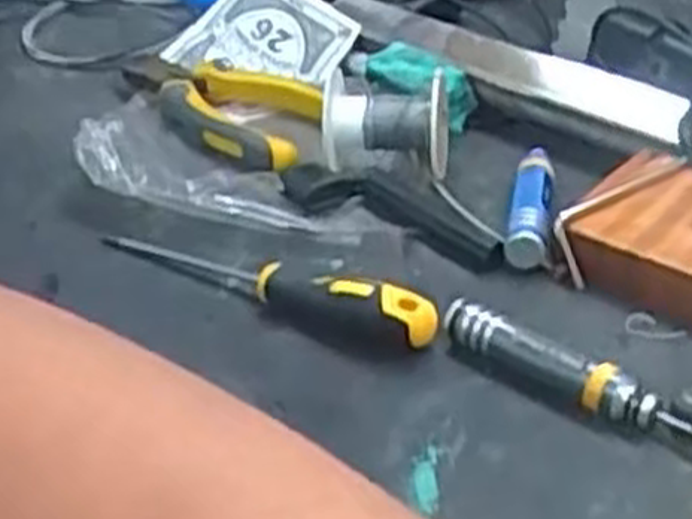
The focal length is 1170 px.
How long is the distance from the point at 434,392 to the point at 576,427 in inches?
2.15

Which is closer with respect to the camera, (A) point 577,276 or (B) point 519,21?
(A) point 577,276

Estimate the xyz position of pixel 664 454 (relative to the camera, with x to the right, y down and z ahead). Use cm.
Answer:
(11.1, 6.7, 40.8)

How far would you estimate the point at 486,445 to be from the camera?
16.52 inches

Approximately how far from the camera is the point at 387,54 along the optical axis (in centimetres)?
61.9

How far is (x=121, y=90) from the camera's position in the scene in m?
0.69

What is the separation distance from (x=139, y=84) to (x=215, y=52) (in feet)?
0.16

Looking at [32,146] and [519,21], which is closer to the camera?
[32,146]

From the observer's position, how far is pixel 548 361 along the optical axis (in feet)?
1.42

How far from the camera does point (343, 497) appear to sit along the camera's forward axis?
22.8cm

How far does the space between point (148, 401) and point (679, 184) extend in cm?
32.3

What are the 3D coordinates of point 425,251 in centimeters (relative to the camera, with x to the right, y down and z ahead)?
(3.6, -0.4, 52.3)

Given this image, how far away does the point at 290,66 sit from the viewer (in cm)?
66.7

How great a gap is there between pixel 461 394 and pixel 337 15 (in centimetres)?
29.8

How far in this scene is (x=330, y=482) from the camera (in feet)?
0.76

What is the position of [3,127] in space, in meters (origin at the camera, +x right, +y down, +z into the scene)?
(-0.193, -0.076, 0.673)

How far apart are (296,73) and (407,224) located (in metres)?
0.17

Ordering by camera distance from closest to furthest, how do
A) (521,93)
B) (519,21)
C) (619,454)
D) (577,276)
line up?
(619,454), (577,276), (521,93), (519,21)

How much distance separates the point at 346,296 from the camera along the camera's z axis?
1.534 feet

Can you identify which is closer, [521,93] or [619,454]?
[619,454]

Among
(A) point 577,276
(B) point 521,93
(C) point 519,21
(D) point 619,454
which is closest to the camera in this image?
(D) point 619,454

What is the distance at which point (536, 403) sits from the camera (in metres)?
0.43

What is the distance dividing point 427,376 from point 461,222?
9.6 cm
